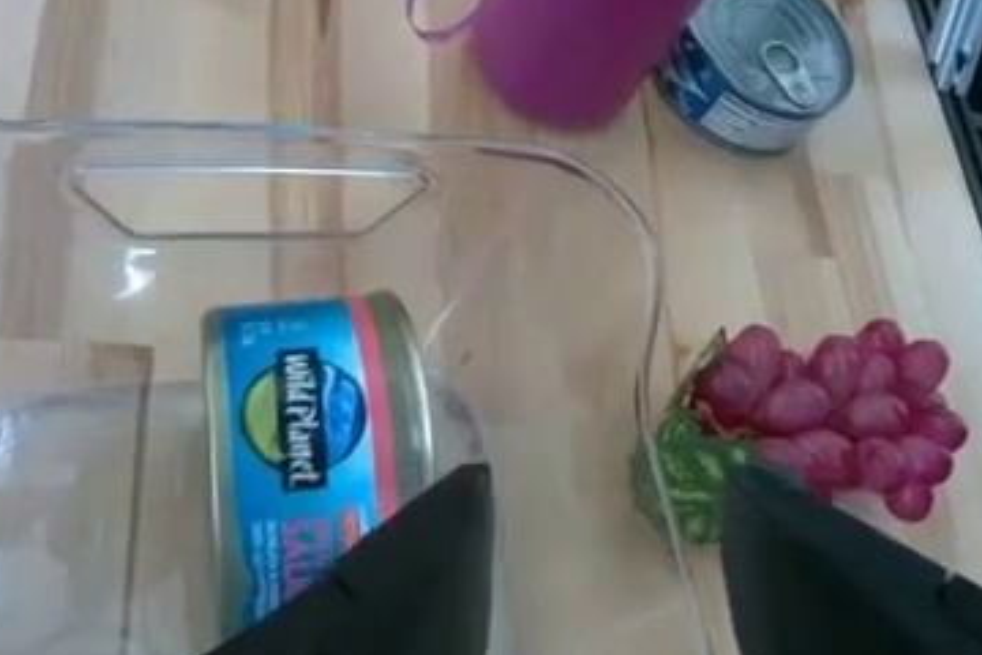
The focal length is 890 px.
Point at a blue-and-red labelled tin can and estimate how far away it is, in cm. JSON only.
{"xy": [317, 397], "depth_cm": 18.1}
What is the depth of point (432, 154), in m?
0.32
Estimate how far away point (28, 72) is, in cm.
27.8
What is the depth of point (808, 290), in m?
0.37
